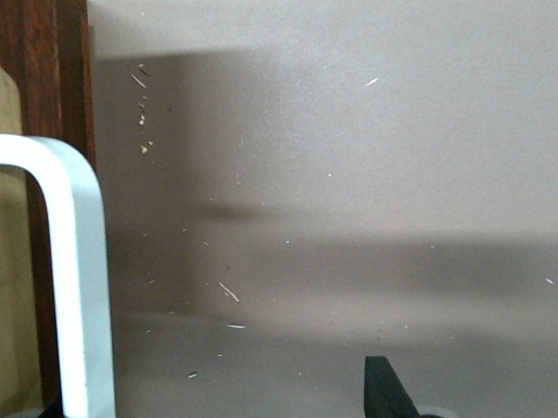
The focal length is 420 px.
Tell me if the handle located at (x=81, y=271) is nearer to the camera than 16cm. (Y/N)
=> Y
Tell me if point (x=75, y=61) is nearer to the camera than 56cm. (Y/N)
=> Y
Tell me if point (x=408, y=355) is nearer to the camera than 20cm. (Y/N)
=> N
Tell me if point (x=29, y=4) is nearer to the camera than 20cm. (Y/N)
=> Y
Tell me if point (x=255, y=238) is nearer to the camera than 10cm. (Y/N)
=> N
